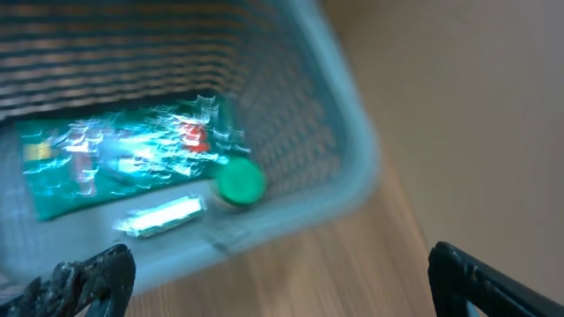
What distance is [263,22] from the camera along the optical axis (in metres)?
0.369

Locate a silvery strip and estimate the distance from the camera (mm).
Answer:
[163,216], 400 mm

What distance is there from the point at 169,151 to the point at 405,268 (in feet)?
1.704

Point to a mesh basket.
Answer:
(352, 150)

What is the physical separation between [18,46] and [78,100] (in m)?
0.105

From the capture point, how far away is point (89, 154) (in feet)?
1.325

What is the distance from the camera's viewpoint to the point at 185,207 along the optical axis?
0.416 metres

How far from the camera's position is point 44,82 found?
359mm

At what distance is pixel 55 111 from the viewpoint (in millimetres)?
404

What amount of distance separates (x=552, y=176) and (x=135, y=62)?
60.4 cm

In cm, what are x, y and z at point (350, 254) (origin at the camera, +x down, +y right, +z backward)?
(18.8, 13.2, -55.9)

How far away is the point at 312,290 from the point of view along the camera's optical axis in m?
0.508

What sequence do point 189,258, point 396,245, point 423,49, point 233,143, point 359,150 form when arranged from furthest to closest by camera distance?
point 396,245 > point 423,49 > point 233,143 > point 359,150 > point 189,258

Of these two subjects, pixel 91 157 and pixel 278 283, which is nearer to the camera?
pixel 91 157

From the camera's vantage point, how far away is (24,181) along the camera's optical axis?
372 mm

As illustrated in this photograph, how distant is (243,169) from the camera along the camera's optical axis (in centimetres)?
40.8

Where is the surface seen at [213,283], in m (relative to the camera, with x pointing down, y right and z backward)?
(0.198, -0.110, -0.452)

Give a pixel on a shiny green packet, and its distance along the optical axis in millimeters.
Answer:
(115, 155), 416 millimeters

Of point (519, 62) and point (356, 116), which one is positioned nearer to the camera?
point (356, 116)

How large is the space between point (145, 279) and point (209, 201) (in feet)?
0.849

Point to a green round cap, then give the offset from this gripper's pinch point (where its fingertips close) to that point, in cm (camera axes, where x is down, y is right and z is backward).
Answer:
(241, 182), offset (-0.1, -5.7, -30.5)
